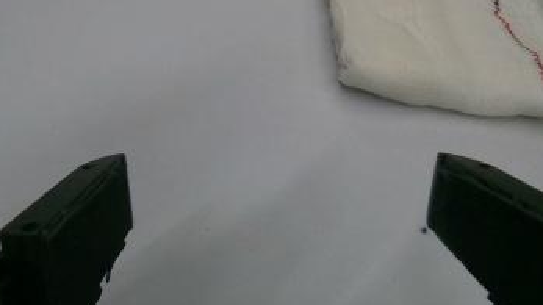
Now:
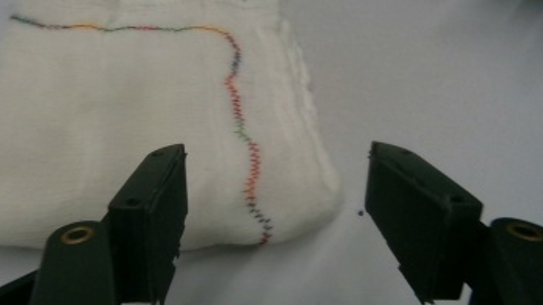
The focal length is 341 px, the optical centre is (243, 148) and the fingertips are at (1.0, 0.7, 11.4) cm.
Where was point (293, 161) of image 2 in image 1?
out of view
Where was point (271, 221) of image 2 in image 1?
out of view
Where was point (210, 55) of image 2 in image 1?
out of view
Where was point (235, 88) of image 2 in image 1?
[503, 18]
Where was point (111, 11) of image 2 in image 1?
out of view
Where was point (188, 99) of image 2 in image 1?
[474, 21]
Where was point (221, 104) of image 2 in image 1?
[499, 27]
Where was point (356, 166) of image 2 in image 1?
out of view
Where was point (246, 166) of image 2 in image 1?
[536, 64]
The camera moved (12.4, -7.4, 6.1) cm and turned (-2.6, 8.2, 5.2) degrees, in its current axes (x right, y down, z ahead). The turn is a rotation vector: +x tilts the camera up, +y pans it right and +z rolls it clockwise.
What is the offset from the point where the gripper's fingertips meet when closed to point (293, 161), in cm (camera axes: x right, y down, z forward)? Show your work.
In image 1: out of view, so can't triangulate
Depth by eye ≈ 14.4 cm
Right of the camera = (x − centre x) × depth ÷ focal length = (293 − 243) × 14.4 ÷ 341 = 2.1 cm
Down from the camera = (y − centre y) × depth ÷ focal length = (161 − 148) × 14.4 ÷ 341 = 0.5 cm
From the fingertips = (right, down, depth) − fingertips = (2.1, 0.5, 14.4) − (1.0, 0.7, 11.4) = (1.1, -0.2, 3.0) cm
Is that point where the fingertips would close? no
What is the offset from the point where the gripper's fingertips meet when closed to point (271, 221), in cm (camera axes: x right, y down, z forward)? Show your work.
In image 1: out of view, so can't triangulate
Depth by eye ≈ 12.9 cm
Right of the camera = (x − centre x) × depth ÷ focal length = (271 − 243) × 12.9 ÷ 341 = 1.1 cm
Down from the camera = (y − centre y) × depth ÷ focal length = (221 − 148) × 12.9 ÷ 341 = 2.8 cm
From the fingertips = (right, down, depth) − fingertips = (1.1, 2.8, 12.9) − (1.0, 0.7, 11.4) = (0.1, 2.1, 1.5) cm
Is that point where the fingertips would close? no
